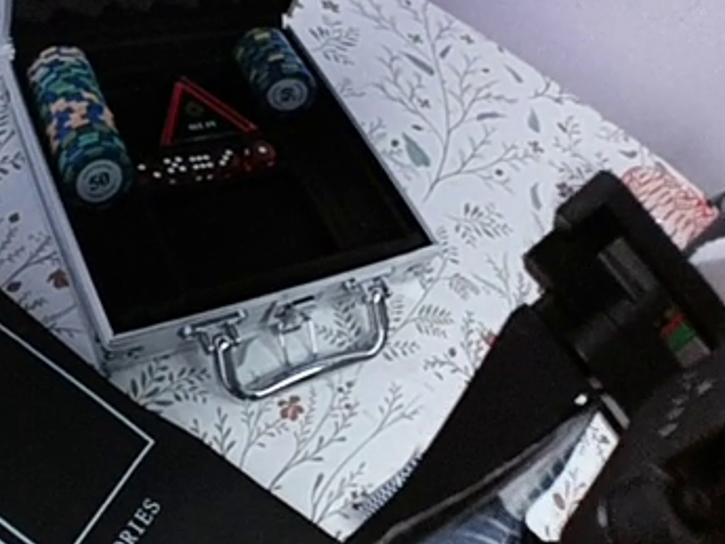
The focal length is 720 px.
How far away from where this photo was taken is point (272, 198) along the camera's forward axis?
1.378 ft

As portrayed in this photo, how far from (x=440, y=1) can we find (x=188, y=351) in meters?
0.511

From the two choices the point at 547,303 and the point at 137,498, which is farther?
the point at 137,498

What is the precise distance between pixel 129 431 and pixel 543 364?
22.7 centimetres

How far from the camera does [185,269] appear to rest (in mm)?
366

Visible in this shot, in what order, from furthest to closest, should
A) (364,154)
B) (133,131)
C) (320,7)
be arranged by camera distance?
(320,7) → (364,154) → (133,131)

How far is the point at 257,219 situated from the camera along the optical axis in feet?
1.333

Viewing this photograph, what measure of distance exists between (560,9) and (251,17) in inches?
13.77

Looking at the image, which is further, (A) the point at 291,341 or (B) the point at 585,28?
(B) the point at 585,28

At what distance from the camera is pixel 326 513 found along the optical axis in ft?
1.100

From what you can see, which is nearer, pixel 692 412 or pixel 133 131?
pixel 692 412

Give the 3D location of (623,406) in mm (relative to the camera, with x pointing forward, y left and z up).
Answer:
(126, -49, -25)

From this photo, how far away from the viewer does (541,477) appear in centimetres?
12.3

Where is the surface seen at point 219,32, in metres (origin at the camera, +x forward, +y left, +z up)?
(0.452, 0.092, 0.160)

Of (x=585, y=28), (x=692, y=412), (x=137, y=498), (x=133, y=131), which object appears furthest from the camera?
(x=585, y=28)

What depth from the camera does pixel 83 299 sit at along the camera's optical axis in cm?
32.2

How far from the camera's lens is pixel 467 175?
0.520 m

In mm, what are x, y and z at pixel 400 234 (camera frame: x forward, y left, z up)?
(425, -22, 22)

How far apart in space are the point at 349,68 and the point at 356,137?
0.116 m

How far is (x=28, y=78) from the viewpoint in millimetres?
374

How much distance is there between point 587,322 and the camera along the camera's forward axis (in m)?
0.136

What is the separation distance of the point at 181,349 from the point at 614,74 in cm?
53.9

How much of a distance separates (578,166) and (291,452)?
1.214 feet
